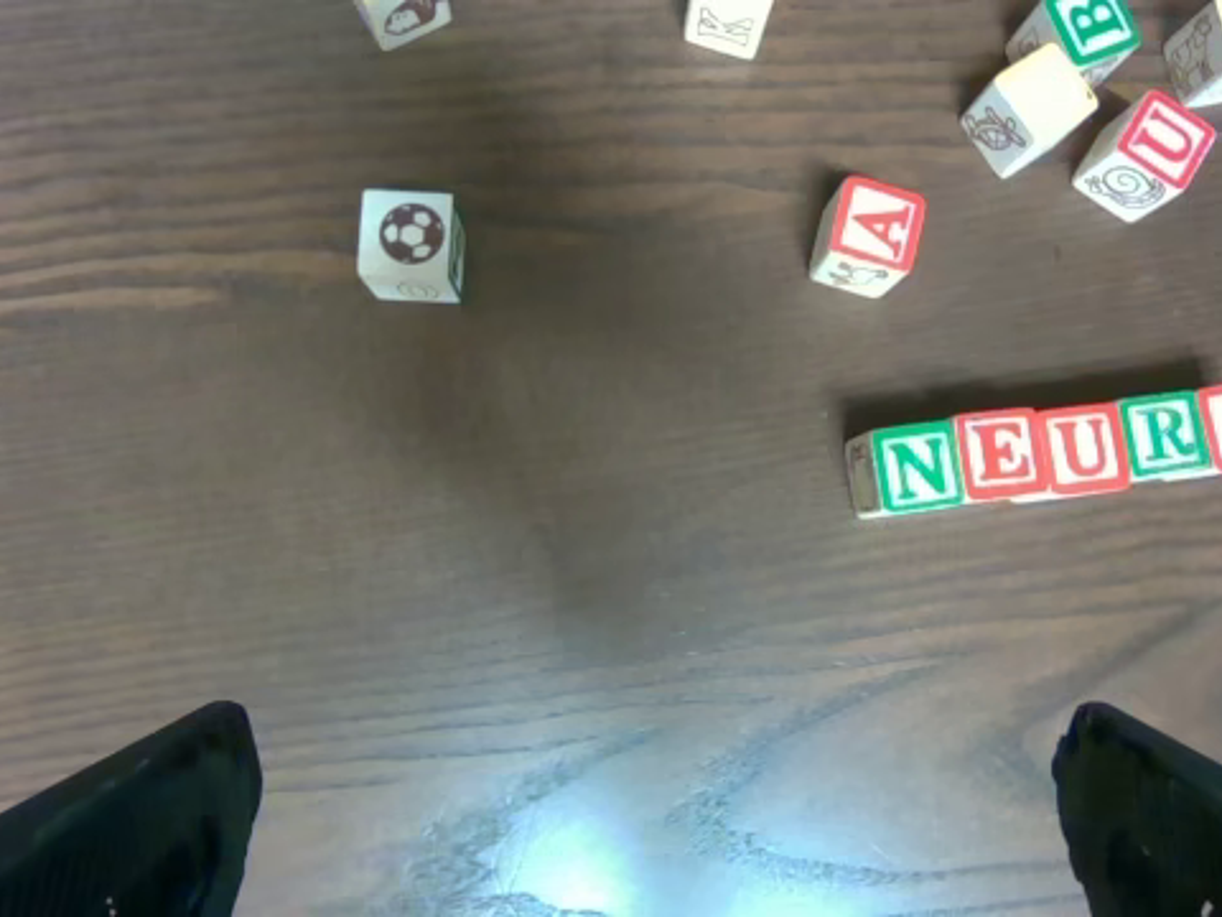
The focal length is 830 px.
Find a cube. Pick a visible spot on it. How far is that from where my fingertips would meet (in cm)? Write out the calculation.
Where the fingertips would meet: pixel (641, 752), depth: about 9.5 cm
Cube: pixel (1032, 105), depth: about 29.8 cm
Ahead = object depth - fingertip depth = 29.8 - 9.5 = 20.3 cm
Right of the fingertips: about 14.0 cm
Down from the fingertips: about -16.2 cm
Straight-line distance = sqrt(ahead^2 + right^2 + down^2) = sqrt(20.3^2 + 14.0^2 + (-16.2)^2) = 29.5 cm
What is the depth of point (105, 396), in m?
0.294
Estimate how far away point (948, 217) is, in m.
0.329
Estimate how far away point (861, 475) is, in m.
0.300
